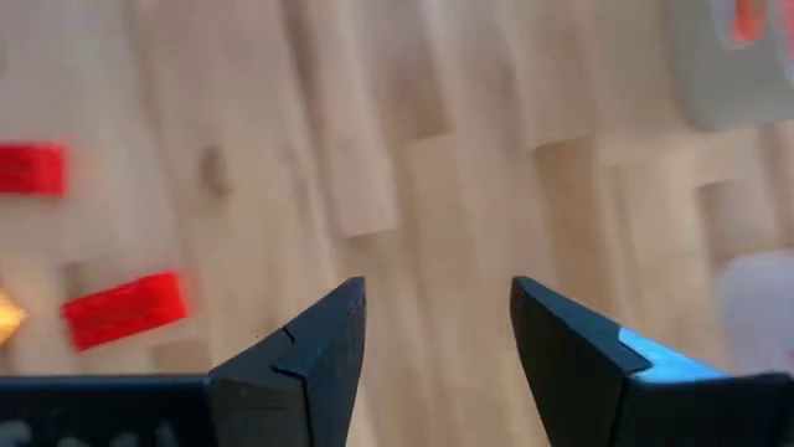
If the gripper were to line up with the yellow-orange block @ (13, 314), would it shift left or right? Left
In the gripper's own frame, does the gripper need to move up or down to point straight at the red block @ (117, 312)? Down
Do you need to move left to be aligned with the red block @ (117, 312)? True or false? True
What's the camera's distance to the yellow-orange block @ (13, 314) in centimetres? 25.3 cm
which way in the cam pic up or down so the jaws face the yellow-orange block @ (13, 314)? Down
